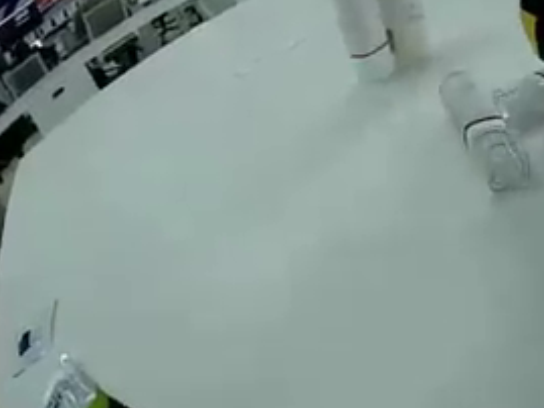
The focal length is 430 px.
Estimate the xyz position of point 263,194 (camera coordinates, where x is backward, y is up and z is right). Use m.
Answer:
(-0.333, 0.007, -0.006)

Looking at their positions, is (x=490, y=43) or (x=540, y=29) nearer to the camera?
(x=540, y=29)

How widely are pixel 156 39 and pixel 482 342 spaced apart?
4.943 meters

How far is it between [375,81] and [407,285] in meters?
0.252

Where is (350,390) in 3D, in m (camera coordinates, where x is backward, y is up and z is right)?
(-0.183, -0.087, 0.033)

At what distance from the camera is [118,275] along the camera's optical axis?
1.134 ft

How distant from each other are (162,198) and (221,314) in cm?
17.8

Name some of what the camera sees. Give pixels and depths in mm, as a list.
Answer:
- wide white oval counter [282, 239]: 284 mm

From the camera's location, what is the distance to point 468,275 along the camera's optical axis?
19.9cm

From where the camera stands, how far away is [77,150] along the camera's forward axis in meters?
0.696

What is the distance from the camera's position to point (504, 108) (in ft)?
0.887

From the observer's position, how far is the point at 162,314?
0.284 meters

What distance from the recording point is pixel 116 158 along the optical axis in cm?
56.0

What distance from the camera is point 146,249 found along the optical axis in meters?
0.353

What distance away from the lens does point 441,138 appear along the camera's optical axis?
0.292m

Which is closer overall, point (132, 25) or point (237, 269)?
point (237, 269)

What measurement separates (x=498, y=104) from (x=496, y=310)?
0.166 metres

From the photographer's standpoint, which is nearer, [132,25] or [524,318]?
[524,318]
